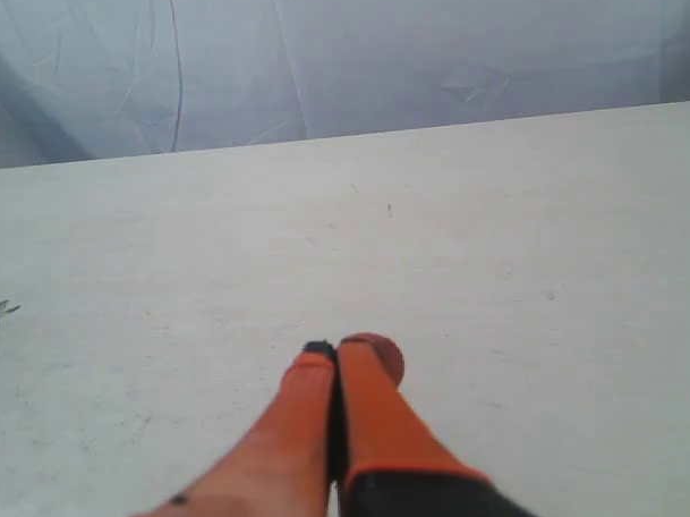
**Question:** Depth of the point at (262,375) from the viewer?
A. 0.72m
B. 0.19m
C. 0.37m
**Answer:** C.

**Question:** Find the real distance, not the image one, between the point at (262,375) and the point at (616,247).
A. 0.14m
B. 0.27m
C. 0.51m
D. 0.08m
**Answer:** B.

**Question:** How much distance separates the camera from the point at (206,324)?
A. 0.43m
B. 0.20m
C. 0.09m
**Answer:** A.

